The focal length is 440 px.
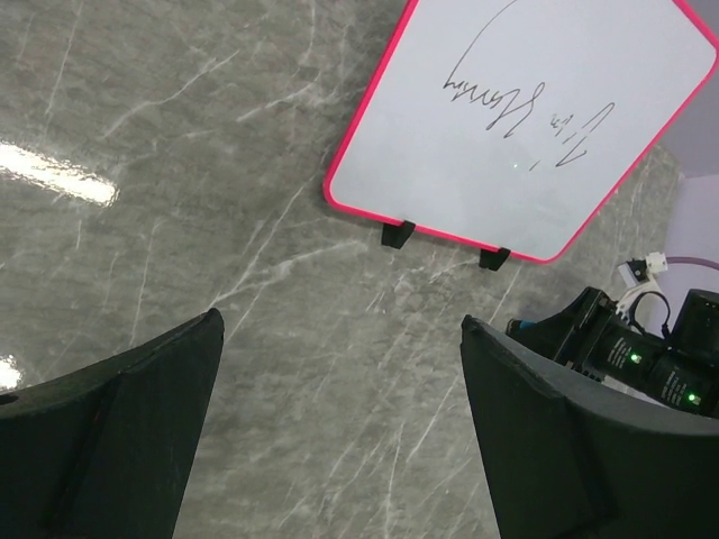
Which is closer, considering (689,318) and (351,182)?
(351,182)

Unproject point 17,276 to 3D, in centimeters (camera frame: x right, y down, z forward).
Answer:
(-22.7, 0.3, 29.0)

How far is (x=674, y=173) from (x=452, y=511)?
0.737m

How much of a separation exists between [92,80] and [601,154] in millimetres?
477

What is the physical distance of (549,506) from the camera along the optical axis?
8.8cm

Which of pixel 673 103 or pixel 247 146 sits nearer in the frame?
pixel 247 146

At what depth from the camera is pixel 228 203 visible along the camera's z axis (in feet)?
1.195

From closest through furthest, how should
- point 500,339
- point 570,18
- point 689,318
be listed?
point 500,339 → point 570,18 → point 689,318

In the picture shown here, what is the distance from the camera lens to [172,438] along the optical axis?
113mm

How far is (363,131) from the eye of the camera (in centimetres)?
35.4

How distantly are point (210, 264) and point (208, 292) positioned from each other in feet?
0.076

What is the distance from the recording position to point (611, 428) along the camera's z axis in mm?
69

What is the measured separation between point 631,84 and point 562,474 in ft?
1.515

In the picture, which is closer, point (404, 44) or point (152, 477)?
point (152, 477)

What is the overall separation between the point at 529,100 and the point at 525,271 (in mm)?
256

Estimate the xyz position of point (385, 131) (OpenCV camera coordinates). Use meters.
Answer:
(0.023, -0.115, 0.360)

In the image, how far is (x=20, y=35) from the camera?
11.21 inches

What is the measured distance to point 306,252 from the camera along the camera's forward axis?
0.406 m

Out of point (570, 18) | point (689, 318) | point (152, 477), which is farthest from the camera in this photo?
point (689, 318)

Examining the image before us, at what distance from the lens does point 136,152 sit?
0.325m

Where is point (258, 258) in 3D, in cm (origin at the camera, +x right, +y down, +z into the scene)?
(-8.6, -1.2, 38.2)

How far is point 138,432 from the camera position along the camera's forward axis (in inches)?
3.74
